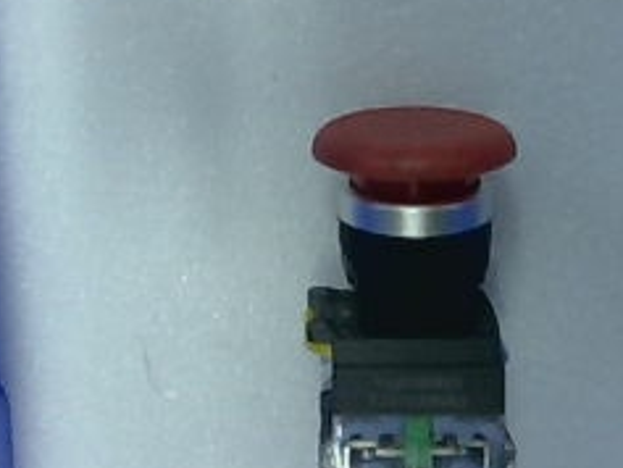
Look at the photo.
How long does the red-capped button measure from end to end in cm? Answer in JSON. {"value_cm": 3.6}
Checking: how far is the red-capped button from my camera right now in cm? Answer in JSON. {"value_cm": 21.5}
